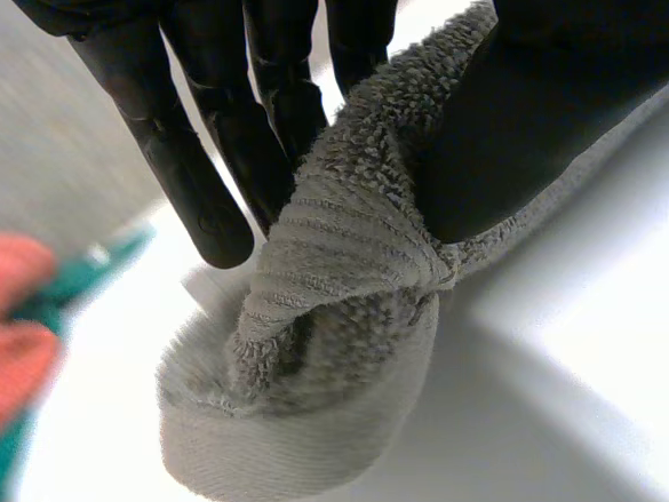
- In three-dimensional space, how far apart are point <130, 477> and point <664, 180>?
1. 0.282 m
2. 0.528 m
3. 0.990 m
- 1.
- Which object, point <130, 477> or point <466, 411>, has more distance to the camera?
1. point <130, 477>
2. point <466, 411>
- 1.
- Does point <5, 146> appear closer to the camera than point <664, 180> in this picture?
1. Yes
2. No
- 2.
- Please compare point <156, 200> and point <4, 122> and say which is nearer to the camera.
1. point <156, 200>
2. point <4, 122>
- 2.
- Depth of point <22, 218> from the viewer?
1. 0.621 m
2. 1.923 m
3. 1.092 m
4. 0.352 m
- 1.
